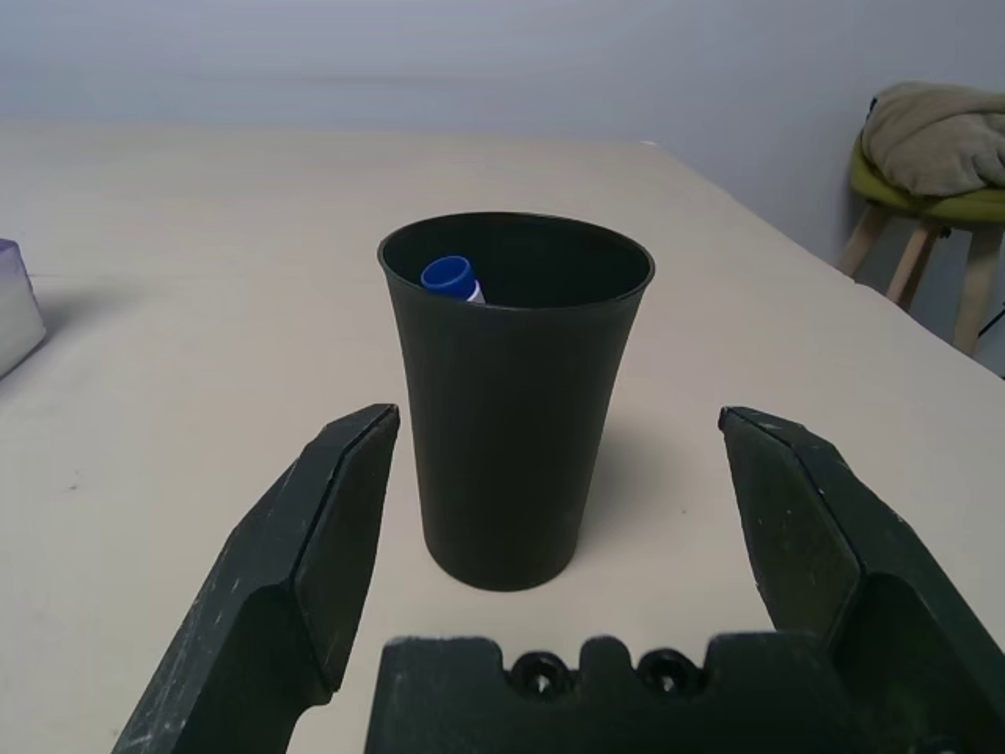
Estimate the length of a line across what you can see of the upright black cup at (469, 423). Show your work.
Actual size ~ 13.1 cm
Endpoints: (432, 555), (530, 214)
Size in the image = sqrt((530 - 432)**2 + (555 - 214)**2) = 355 px
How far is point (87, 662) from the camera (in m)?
0.19
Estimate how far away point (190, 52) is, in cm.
122.0
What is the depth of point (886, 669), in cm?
7.7
